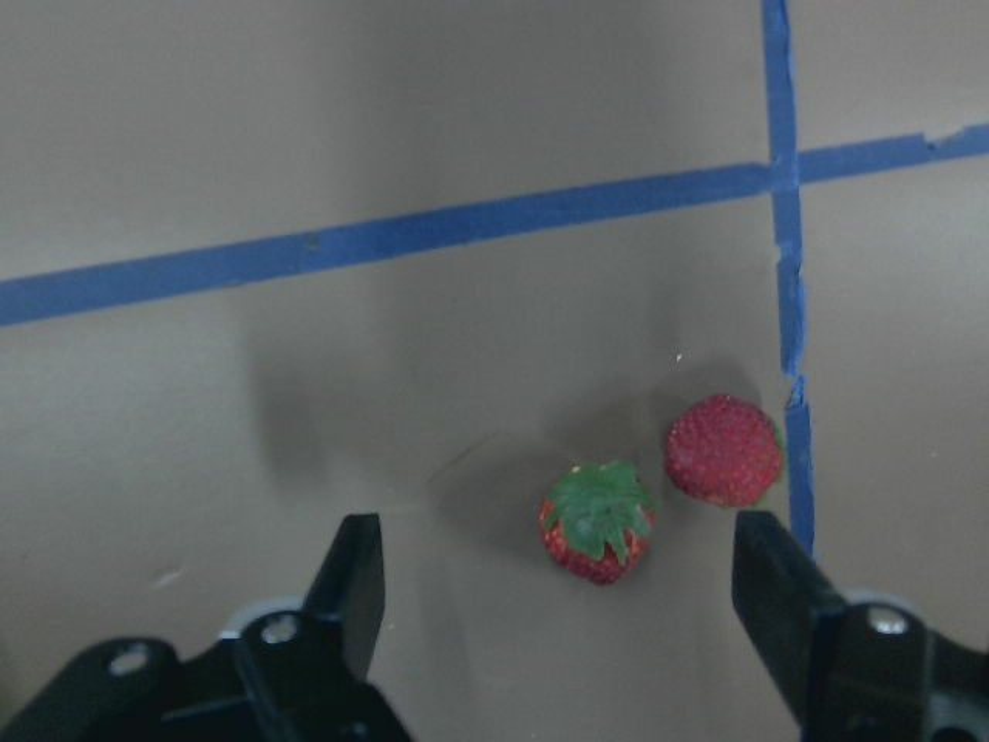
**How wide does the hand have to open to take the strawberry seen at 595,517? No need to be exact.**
1 inch

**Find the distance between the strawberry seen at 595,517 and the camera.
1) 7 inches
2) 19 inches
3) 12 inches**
1

